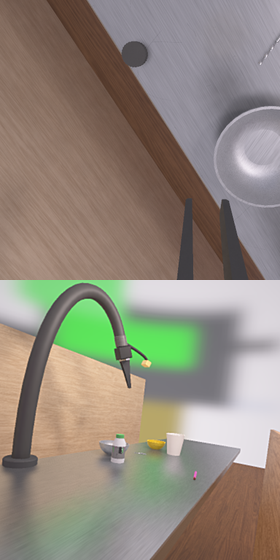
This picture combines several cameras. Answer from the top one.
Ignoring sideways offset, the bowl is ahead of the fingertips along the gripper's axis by twenty-three centimetres.
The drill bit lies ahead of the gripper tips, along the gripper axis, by twenty-eight centimetres.
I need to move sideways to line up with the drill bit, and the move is ten centimetres to the right.
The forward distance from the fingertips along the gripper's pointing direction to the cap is twenty-eight centimetres.
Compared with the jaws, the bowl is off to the right.
